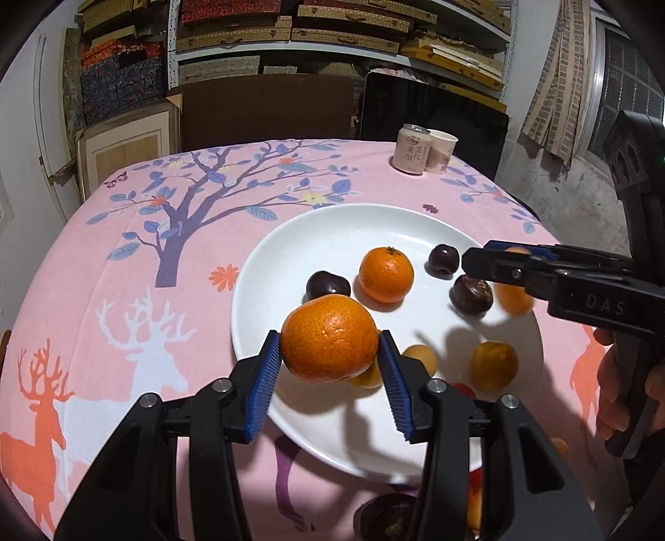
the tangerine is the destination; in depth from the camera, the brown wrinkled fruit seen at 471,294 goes closer
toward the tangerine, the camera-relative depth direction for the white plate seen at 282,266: closer
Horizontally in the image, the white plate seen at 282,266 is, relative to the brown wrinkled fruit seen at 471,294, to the left.
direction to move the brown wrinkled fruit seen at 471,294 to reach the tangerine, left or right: left
